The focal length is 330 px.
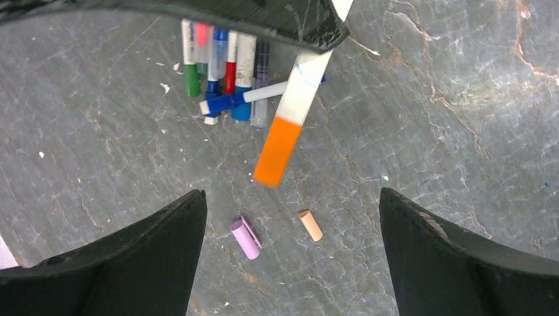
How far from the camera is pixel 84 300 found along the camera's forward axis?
0.066 metres

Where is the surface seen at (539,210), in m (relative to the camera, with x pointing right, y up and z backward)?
(0.221, -0.045, -0.269)

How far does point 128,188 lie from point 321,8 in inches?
13.38

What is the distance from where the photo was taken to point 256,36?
0.118m

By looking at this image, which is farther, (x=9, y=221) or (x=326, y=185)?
(x=9, y=221)

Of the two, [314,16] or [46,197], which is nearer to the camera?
[314,16]

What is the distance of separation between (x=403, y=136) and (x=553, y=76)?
4.51 inches

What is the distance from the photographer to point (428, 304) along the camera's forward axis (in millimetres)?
92

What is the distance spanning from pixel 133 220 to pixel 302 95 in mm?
342

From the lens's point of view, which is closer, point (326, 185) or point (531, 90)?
point (531, 90)

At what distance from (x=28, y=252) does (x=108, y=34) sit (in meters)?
0.355

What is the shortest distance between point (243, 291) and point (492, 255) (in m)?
0.363

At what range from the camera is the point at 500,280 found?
5.9 cm

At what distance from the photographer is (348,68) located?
27.2 centimetres

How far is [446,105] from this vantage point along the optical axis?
0.855ft

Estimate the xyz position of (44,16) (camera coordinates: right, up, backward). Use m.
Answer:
(-0.234, 0.141, -0.337)

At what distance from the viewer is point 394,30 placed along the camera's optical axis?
252mm

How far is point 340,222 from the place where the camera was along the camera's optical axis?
0.326 meters

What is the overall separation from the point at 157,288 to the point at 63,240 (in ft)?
1.457

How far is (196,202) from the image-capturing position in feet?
0.440

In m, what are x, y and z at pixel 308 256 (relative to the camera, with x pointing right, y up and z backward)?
(0.032, -0.105, -0.352)

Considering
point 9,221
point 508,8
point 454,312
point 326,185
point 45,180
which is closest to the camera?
point 454,312

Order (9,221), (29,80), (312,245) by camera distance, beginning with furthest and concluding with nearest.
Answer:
1. (9,221)
2. (29,80)
3. (312,245)
